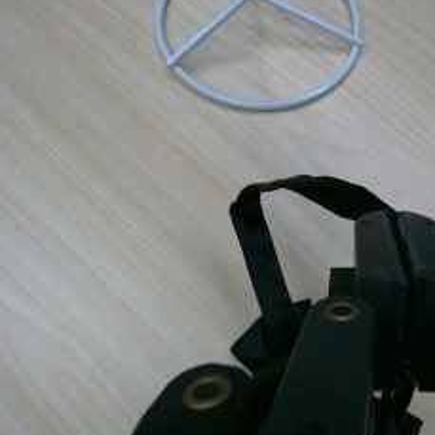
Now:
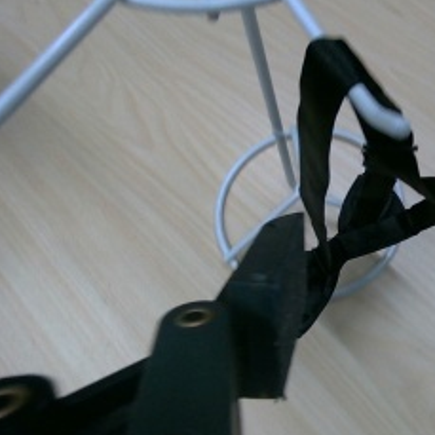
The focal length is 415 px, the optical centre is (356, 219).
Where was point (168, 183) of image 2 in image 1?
out of view
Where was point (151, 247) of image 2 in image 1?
[79, 52]
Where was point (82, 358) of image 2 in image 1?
[2, 159]
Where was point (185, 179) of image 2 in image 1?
out of view
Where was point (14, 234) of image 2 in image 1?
out of view
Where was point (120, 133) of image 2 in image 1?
out of view
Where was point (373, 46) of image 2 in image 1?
out of view
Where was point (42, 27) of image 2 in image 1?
out of view
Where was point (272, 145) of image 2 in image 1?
out of view
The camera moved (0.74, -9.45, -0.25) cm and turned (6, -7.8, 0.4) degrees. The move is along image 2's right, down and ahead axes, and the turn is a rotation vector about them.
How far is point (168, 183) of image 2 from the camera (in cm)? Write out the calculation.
In image 1: out of view, so can't triangulate
Estimated depth ≈ 31.0 cm
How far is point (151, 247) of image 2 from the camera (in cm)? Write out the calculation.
In image 1: (79, 52)
Lens distortion: small
Without the rotation = (79, 52) rotated by (-6, 7.8, -0.4) degrees = (161, 112)
Shift in y = 112 - 247 = -135 px
Pixels from centre = 112 - 219 = -107 px
Depth = (focal length * move down - pixels from centre * move ahead) / shift = (415 * (-9.45) - (-107) * (-0.25)) / (-135) = (-3921.75 - 26.75) / (-135) = -3948.5 / (-135) = 29.2 cm
